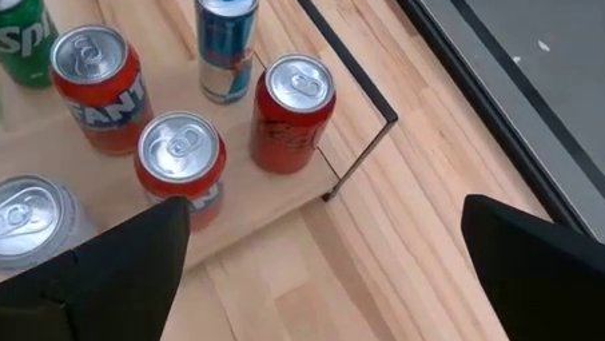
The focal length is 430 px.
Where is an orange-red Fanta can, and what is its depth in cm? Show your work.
Pixel: (102, 87)
Edges: (71, 110), (140, 68)
Apparent size = √((140 − 71)² + (110 − 68)²) = 81 px
Actual size ≈ 6.3 cm
Depth = focal length × actual size / apparent size = 430 × 6.3 / 81 = 33.4 cm
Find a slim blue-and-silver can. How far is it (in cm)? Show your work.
Pixel: (223, 34)
Edges: (198, 36), (253, 36)
Apparent size = 253 − 198 = 55 px
Actual size ≈ 4.8 cm
Depth = focal length × actual size / apparent size = 430 × 4.8 / 55 = 37.5 cm
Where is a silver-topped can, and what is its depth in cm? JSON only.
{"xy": [19, 226], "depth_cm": 26.3}
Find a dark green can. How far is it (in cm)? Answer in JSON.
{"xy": [19, 27], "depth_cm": 39.6}
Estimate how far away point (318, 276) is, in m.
0.440
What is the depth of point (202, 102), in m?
0.457
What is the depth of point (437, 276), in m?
0.461
